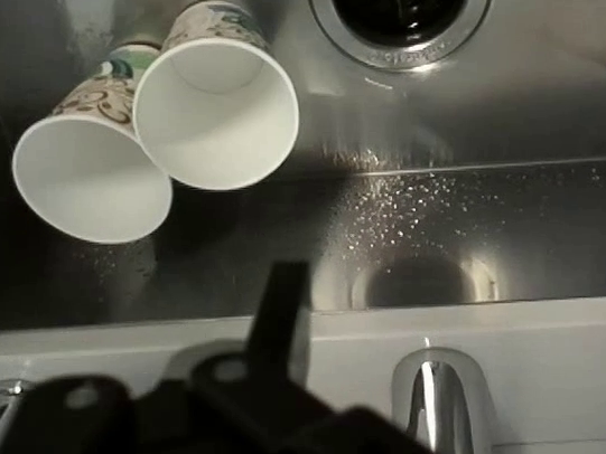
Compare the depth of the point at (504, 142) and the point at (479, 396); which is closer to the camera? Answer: That's the point at (479, 396).
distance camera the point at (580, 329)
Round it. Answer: 44 cm from the camera.
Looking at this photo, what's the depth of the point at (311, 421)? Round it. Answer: Estimated at 10 cm.
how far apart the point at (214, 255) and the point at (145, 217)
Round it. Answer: Looks like 7 cm.
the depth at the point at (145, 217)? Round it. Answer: Around 49 cm.
